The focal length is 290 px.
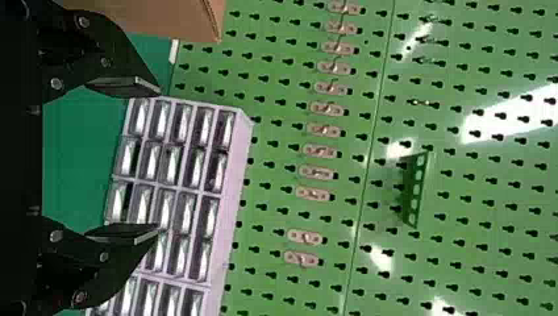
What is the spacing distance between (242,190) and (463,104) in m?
0.54

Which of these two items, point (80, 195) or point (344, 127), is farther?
point (344, 127)

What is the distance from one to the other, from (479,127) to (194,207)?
631 millimetres

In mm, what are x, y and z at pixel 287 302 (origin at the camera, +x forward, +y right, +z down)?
(661, 17, 331)

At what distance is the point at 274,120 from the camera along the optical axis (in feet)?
2.19

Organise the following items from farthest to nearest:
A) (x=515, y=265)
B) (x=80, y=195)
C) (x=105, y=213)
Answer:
(x=515, y=265)
(x=105, y=213)
(x=80, y=195)

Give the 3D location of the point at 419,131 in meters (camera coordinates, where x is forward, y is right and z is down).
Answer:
(0.637, 0.312, -0.067)

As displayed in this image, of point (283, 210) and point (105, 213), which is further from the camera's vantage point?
point (283, 210)

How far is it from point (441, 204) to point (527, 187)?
186mm

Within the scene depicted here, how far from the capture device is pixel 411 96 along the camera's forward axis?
2.105ft

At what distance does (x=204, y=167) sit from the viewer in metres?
0.51

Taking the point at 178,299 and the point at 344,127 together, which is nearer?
the point at 178,299

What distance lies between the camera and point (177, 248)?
50.9cm

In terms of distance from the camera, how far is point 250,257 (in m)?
0.65

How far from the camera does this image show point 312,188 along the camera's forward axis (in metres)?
0.65

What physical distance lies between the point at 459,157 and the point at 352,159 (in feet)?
0.78

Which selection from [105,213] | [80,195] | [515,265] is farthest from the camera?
[515,265]

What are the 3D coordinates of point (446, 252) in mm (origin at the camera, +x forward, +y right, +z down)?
(619, 366, 201)

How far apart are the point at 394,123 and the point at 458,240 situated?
0.30 meters

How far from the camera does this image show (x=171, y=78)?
69.0cm

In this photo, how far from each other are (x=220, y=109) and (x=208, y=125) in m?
0.04

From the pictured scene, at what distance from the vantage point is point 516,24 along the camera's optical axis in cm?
63.2

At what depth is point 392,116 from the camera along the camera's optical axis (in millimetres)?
642
